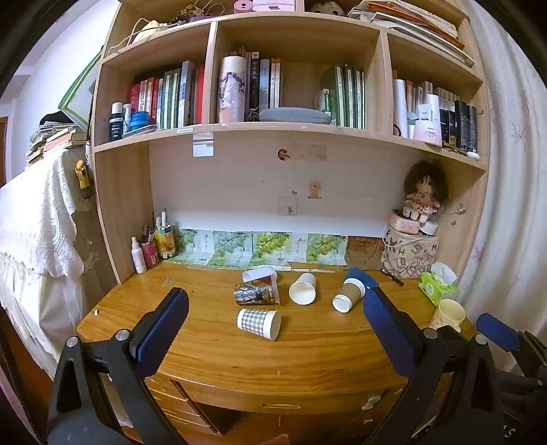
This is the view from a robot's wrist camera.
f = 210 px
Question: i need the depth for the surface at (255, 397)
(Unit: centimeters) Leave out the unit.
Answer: 30.7

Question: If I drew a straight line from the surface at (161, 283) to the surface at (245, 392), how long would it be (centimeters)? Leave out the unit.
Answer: 44.8

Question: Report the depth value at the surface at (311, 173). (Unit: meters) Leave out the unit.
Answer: 0.685

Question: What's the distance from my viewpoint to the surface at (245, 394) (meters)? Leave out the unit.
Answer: 0.298

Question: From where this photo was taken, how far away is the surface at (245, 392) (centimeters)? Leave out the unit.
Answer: 29.7

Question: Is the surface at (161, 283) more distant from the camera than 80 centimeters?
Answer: No

